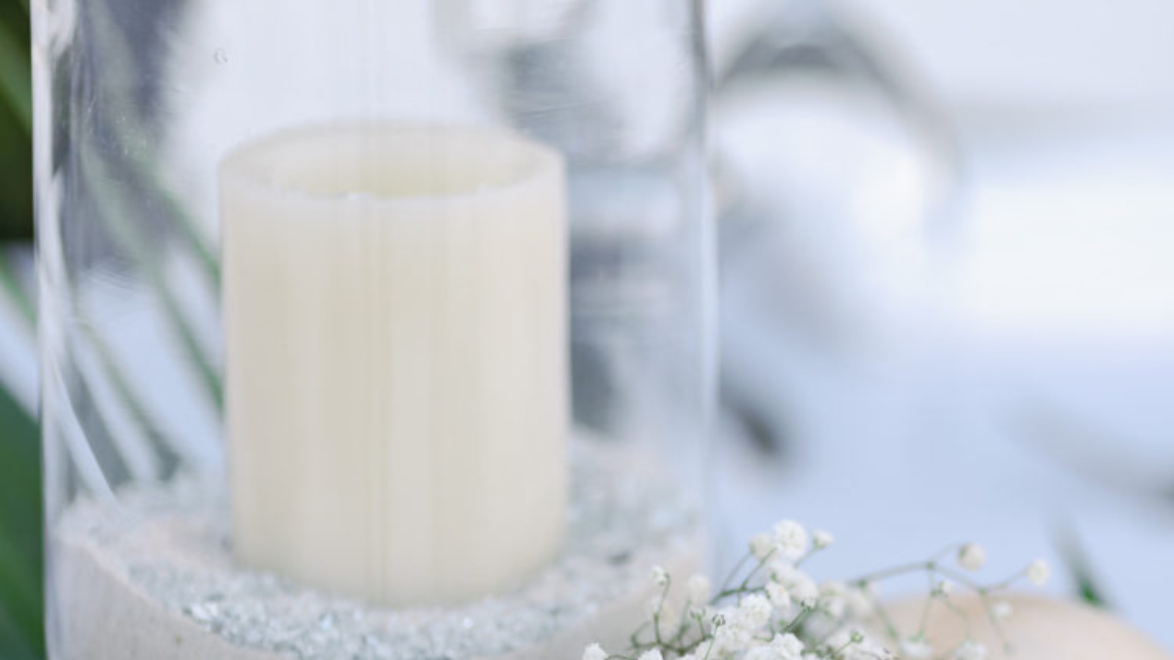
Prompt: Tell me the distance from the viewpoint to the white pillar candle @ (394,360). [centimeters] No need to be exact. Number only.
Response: 60

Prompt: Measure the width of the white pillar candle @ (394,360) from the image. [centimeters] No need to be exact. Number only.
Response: 7

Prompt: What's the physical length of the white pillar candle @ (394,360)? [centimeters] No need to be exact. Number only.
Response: 11

